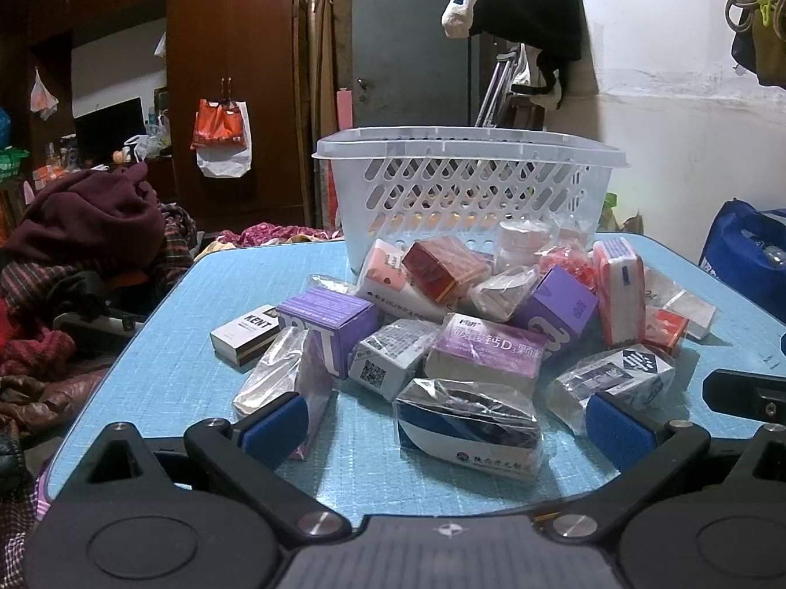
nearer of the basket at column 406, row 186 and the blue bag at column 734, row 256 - The basket.
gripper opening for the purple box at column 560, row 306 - 4 cm.
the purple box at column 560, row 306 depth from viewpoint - 25 cm.
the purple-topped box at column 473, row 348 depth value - 24 cm.
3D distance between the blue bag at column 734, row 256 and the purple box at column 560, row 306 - 59 cm.
